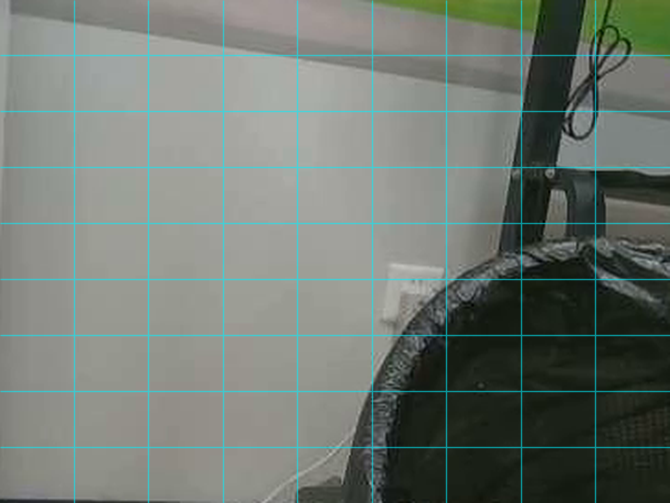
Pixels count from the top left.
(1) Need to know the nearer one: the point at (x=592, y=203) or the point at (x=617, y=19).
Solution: The point at (x=592, y=203)
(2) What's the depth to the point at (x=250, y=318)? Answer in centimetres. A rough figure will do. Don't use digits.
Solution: One hundred one centimetres
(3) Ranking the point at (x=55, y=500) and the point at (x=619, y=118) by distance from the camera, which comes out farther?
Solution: The point at (x=619, y=118)
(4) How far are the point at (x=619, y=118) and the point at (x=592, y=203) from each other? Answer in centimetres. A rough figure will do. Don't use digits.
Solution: Thirty-four centimetres
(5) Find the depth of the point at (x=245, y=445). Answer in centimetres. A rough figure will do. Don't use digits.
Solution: One hundred two centimetres
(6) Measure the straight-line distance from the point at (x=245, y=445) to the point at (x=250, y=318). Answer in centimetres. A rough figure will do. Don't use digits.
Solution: Nineteen centimetres
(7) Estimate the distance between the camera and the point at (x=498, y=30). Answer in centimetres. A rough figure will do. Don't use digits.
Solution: One hundred five centimetres
